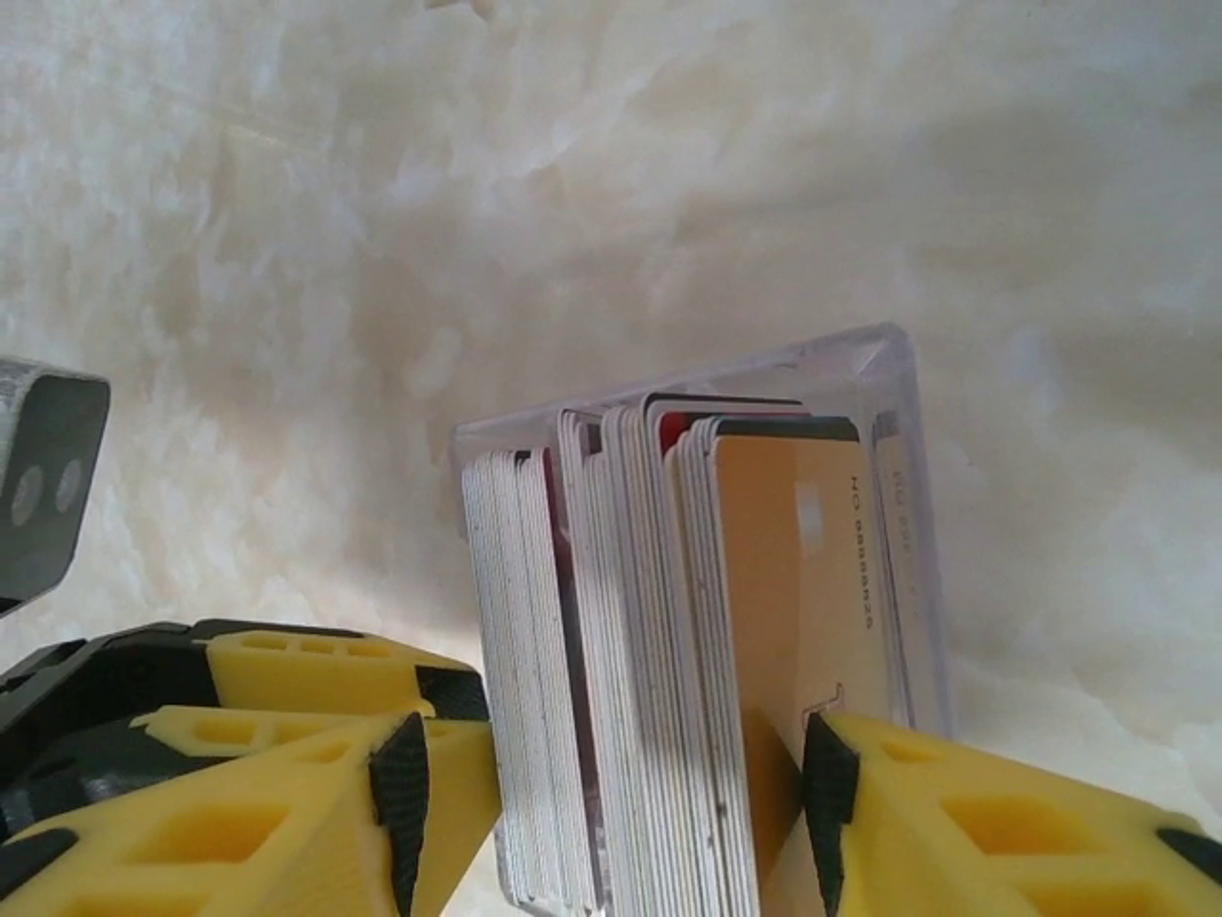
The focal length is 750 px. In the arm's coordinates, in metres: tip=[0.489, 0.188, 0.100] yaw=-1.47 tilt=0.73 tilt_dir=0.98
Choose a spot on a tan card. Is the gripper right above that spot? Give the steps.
Tan card: pixel (793, 574)
Where the gripper would land: (661, 724)
Error right in the image ≈ 0.014 m
Error up in the image ≈ 0.021 m
Image right, in the arm's axes = (cos(yaw), sin(yaw)) = (cos(-1.47), sin(-1.47)) = (0.101, -0.995)
Image up, in the arm's axes = (-sin(yaw), cos(yaw)) = (0.995, 0.101)
Move = error right · image right + error up · image up = 0.014 · (0.101, -0.995) + 0.021 · (0.995, 0.101) = (0.022, -0.012) m
Goal = tip + move = (0.489, 0.188) + (0.022, -0.012) = (0.511, 0.176) m
Length of the move = √(0.022² + (-0.012)²) = 0.025 m
Lined up (within 0.02 m)? 0.025 ≥ 0.02, so no
